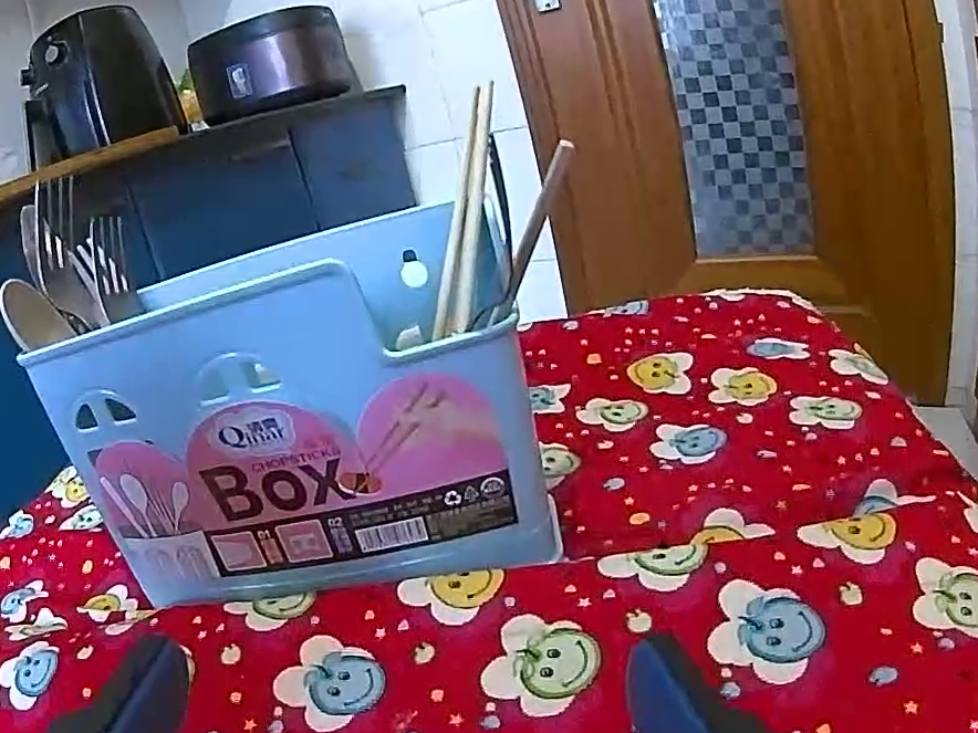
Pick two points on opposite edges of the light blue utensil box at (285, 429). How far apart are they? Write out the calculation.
Actual span ~ 14.1 cm
Edge pixels: (251, 254), (317, 589)
Span in pixels = sqrt((317 - 251)**2 + (589 - 254)**2) = 341 px
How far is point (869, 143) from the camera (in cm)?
95.4
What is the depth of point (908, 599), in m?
0.18
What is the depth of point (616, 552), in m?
0.26
